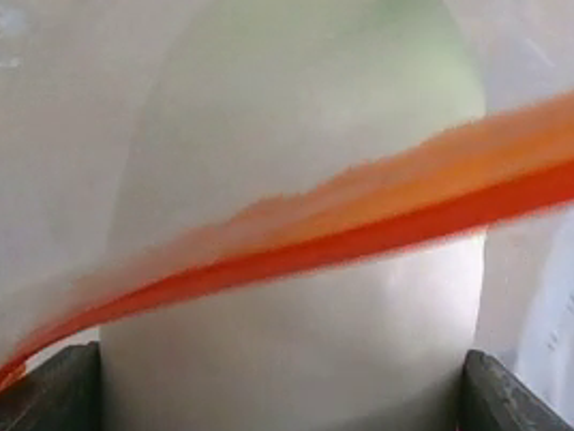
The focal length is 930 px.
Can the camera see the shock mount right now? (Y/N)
N.

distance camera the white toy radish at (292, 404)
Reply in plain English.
It's 4.8 in away.

